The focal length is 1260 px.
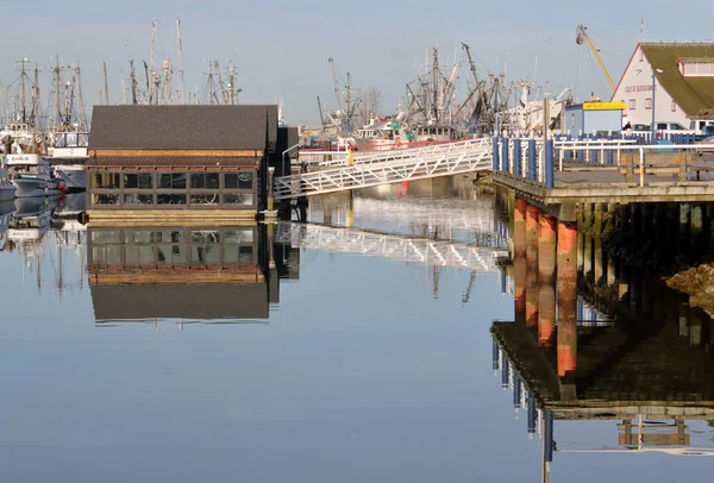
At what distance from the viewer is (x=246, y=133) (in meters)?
64.6

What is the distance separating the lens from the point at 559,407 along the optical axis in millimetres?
21703

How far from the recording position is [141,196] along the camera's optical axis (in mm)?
62219

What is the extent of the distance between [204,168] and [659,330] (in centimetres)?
3463

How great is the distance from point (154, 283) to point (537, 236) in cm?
1248

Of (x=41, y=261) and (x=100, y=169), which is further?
(x=100, y=169)

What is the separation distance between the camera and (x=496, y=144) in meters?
44.1

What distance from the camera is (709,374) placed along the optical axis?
24.9 m

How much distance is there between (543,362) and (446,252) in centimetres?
2477

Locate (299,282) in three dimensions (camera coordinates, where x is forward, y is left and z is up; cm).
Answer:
(4169, 192, -136)

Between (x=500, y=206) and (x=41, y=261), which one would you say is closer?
(x=41, y=261)

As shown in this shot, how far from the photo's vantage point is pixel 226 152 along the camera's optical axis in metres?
62.8

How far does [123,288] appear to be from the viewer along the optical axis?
129 ft

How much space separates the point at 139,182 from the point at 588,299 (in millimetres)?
31888

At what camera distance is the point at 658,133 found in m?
57.0

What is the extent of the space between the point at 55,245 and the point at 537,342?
3160 cm

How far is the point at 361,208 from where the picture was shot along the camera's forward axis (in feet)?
259

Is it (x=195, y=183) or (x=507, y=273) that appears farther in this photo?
(x=195, y=183)

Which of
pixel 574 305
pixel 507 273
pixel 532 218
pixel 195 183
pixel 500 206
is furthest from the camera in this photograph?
pixel 500 206

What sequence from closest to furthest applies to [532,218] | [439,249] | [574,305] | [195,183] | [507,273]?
[574,305] → [532,218] → [507,273] → [439,249] → [195,183]

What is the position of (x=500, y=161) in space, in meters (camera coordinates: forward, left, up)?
(43.16, -4.93, 2.76)

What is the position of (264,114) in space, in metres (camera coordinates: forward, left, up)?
(65.88, 4.84, 6.65)

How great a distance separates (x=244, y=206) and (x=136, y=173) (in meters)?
5.55
